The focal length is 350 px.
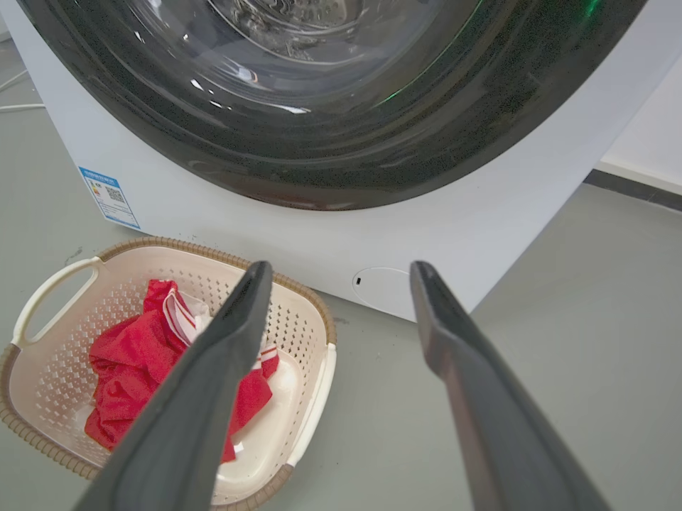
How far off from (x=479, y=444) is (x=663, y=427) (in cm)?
65.8

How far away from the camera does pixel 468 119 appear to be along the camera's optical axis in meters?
0.259

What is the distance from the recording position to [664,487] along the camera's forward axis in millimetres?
444

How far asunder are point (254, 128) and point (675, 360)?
2.469ft

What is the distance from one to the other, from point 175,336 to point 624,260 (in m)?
0.849

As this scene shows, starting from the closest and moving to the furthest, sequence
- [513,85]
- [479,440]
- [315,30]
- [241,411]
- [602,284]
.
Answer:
[479,440]
[513,85]
[315,30]
[241,411]
[602,284]

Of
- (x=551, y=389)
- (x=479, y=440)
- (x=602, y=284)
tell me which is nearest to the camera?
(x=479, y=440)

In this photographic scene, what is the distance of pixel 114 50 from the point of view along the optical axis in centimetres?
31.6

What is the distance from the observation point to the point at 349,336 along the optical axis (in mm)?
544

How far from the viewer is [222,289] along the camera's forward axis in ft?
1.514

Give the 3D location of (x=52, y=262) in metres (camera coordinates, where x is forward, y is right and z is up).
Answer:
(0.567, -0.482, -0.012)

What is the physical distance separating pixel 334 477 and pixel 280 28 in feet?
1.602

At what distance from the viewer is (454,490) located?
1.382 feet

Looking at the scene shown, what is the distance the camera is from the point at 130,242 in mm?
420

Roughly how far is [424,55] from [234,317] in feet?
0.803

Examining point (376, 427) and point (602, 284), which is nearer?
point (376, 427)

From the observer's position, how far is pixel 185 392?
7.2 centimetres

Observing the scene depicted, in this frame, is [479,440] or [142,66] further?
[142,66]

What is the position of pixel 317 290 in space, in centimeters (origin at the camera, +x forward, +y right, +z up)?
(58.5, -4.0, -5.8)

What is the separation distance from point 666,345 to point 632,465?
0.250 meters

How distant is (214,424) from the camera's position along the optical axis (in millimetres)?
74

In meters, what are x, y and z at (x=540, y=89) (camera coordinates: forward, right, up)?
(0.225, 0.129, 0.108)

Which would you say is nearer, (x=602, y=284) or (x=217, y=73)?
(x=217, y=73)
